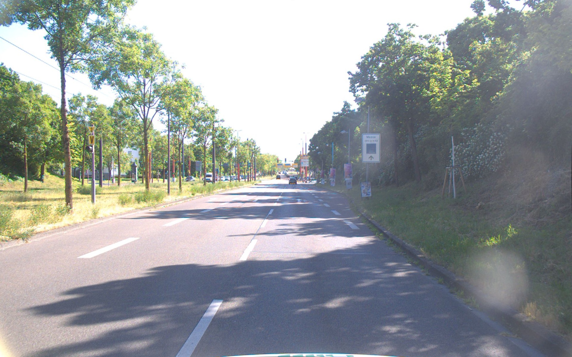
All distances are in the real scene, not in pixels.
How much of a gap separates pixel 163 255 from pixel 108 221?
7520mm

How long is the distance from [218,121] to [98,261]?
118 ft

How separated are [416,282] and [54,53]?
545 inches

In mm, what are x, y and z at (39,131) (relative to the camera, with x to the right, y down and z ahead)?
(-17147, -2872, 32798)

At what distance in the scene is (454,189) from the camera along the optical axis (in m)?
18.9

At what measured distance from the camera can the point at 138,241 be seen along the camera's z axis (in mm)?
11148

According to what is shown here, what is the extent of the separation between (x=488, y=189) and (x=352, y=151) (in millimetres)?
34738

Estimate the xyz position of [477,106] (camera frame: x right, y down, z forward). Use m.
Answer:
(8.53, -3.00, 21.97)

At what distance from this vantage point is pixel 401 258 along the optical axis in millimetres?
9329

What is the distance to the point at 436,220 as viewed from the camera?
551 inches

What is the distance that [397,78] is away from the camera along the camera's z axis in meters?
28.5

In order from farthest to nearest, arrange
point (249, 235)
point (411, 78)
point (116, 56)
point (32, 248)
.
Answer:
point (411, 78) > point (116, 56) > point (249, 235) > point (32, 248)

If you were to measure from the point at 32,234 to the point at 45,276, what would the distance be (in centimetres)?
407

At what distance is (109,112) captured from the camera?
46.6 metres

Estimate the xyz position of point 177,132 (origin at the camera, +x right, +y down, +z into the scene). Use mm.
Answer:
(-8008, -2929, 34133)

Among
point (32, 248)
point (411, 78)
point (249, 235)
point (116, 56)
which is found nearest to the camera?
point (32, 248)

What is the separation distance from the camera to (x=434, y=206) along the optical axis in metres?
17.6

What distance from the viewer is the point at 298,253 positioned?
9773mm

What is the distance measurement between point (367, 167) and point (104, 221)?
4801 cm

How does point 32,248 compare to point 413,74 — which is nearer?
point 32,248

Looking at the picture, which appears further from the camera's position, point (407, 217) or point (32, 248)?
point (407, 217)

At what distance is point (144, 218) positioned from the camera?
1687 centimetres

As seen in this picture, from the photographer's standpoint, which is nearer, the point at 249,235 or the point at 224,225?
the point at 249,235
